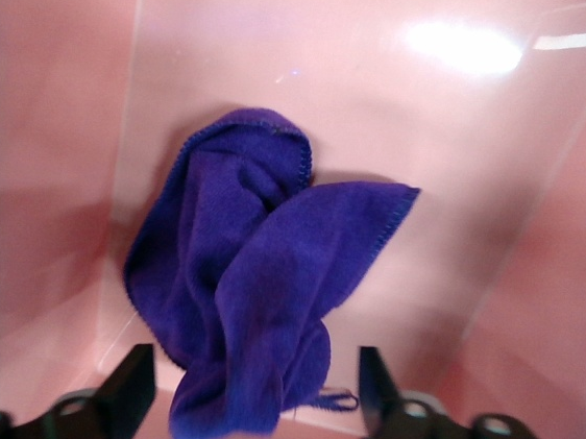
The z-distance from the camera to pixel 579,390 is 17 centimetres.
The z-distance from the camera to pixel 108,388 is 12 centimetres.
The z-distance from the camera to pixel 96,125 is 18 centimetres.
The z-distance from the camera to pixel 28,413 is 19 centimetres.
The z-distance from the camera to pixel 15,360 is 17 centimetres.
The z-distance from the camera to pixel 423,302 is 24 centimetres.
